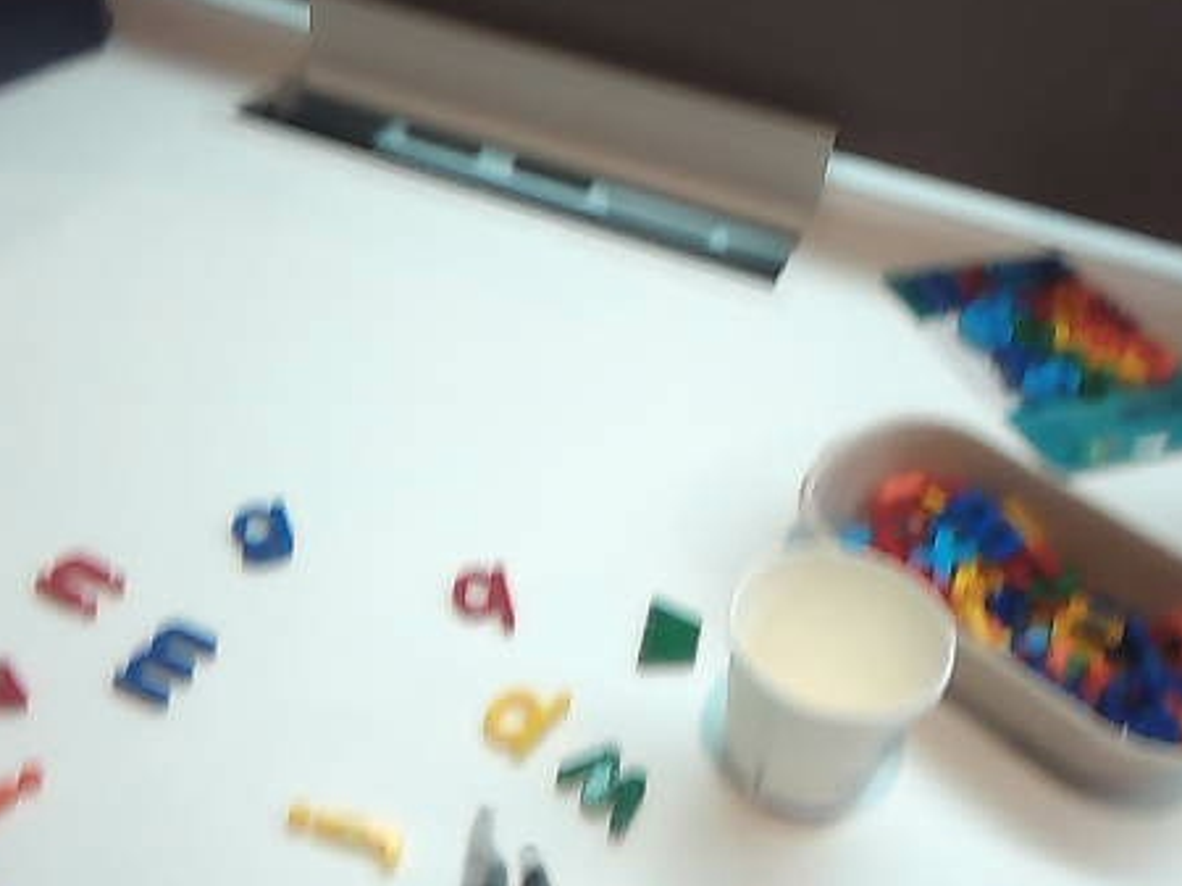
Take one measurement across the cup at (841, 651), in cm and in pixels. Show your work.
Physical size: about 9.1 cm
Endpoints: (830, 815), (848, 553)
Size in the image = sqrt((848 - 830)^2 + (815 - 553)^2) = 263 px
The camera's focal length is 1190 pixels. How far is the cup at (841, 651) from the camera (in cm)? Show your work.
Depth = focal length * physical size / size in the image = 1190 * 9.1 / 263 = 41.2 cm
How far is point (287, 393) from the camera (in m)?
0.577
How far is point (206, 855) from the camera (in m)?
0.400
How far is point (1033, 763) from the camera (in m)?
0.461
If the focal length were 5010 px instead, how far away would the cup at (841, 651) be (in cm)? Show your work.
Depth = focal length * physical size / size in the image = 5010 * 9.1 / 263 = 173.3 cm
